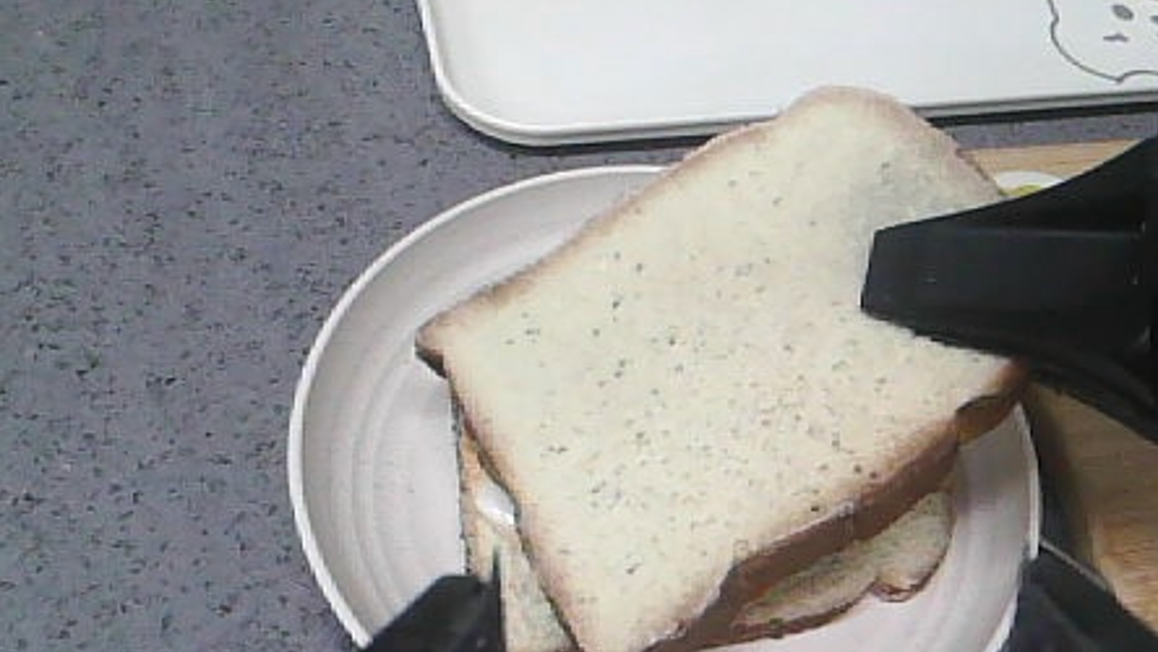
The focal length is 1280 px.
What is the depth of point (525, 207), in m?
0.385
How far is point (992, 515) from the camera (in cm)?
35.1
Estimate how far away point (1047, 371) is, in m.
0.279
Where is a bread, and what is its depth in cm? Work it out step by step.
Pixel: (692, 415)
Opposite edges: (637, 194), (858, 539)
Span in the image = √((858 − 637)² + (539 − 194)²) = 410 px
Real span ≈ 10.4 cm
Depth = focal length × real span / span in the image = 1280 × 10.4 / 410 = 32.5 cm
